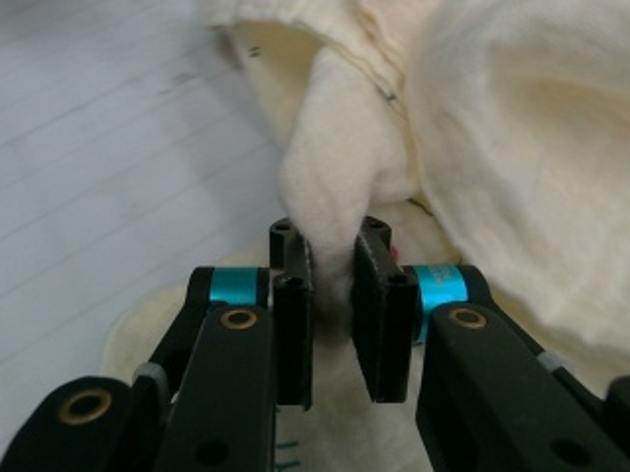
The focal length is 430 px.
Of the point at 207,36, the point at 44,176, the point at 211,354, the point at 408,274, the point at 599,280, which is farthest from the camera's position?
the point at 207,36

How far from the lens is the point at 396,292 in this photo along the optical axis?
7.6 cm

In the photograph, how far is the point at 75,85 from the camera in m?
0.159

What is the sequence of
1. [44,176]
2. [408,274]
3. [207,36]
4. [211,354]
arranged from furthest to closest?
[207,36] → [44,176] → [408,274] → [211,354]

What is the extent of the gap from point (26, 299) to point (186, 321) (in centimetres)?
7.3

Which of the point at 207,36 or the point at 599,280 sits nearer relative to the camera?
the point at 599,280

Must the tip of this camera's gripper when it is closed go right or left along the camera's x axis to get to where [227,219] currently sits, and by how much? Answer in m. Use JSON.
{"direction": "left", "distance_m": 0.026}

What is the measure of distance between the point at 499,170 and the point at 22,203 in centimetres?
14.3

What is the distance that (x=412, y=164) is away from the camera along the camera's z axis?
12.0cm

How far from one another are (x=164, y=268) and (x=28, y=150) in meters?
0.075

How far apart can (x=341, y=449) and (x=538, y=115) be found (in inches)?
4.08

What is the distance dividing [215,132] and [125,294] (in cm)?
6.2

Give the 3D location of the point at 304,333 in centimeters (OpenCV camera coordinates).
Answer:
(-0.2, 1.7, 7.7)

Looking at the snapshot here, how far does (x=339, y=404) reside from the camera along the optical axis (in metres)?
0.097

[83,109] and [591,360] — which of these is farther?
[83,109]

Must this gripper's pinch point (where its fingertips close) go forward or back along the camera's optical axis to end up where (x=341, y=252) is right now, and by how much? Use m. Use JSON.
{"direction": "back", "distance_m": 0.018}

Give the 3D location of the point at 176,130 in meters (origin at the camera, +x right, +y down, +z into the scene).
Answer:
(-0.048, -0.037, 0.145)

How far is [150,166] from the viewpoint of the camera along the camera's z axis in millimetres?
138

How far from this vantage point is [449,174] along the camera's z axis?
115 millimetres

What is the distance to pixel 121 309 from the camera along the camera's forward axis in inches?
4.51

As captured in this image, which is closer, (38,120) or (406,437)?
(406,437)

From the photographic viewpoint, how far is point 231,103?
151 millimetres

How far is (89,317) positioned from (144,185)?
0.045 m

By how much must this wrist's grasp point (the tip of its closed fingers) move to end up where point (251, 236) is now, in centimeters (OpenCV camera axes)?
(-1.8, -0.6, 0.8)

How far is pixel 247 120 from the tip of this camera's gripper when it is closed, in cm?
6.1

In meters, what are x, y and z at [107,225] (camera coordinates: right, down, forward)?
(-0.064, -0.003, 0.128)

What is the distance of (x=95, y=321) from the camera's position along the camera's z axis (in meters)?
0.113
